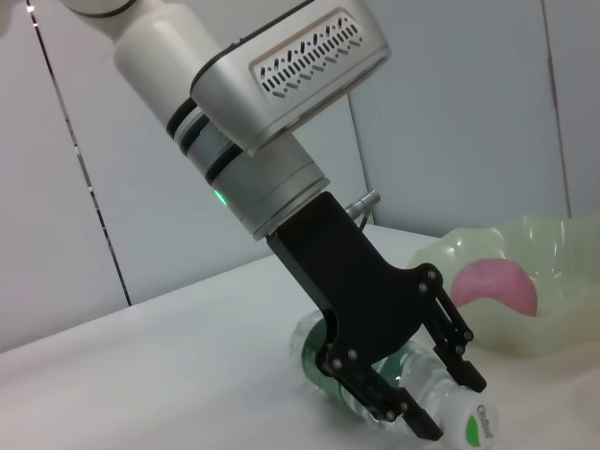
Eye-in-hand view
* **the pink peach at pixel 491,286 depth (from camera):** 18.2 inches
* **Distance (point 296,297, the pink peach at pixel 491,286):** 11.2 inches
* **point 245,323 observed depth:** 25.7 inches
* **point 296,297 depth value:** 27.4 inches
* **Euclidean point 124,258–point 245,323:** 10.0 inches
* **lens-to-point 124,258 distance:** 32.1 inches
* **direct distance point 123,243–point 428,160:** 17.2 inches
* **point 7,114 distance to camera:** 28.7 inches
